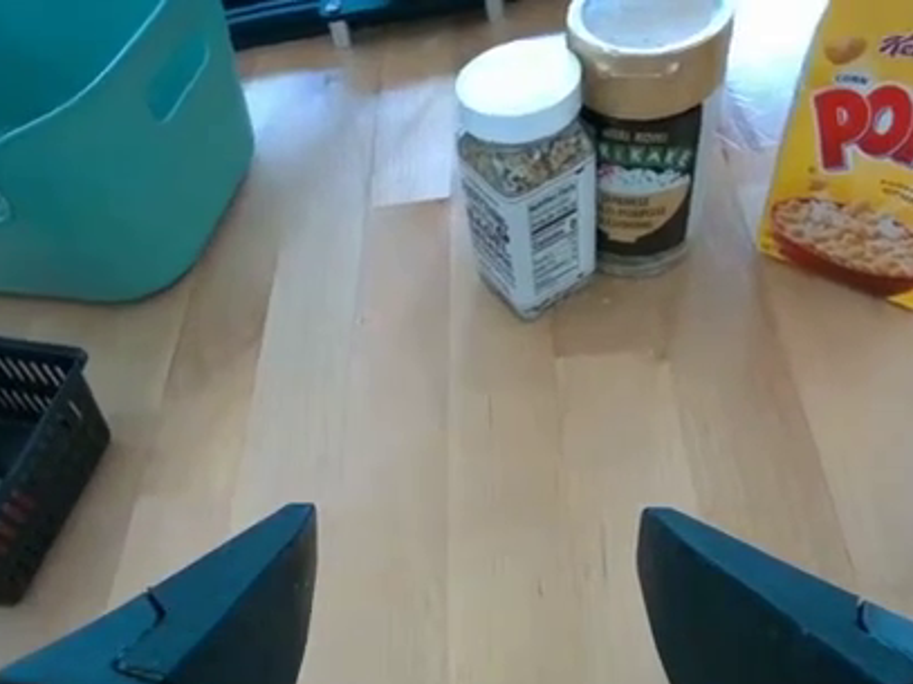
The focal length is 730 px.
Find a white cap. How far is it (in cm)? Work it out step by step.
Pixel: (519, 86)
Endpoints: (461, 100), (579, 82)
Size in pixels = √((579 − 461)² + (100 − 82)²) = 119 px
True size ≈ 4.2 cm
Distance from the camera = focal length × true size / size in pixels = 730 × 4.2 / 119 = 25.8 cm
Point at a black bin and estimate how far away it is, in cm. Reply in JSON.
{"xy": [1, 391], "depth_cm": 34.5}
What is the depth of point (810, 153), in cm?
27.8
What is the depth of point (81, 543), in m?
0.316
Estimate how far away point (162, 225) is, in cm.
36.6
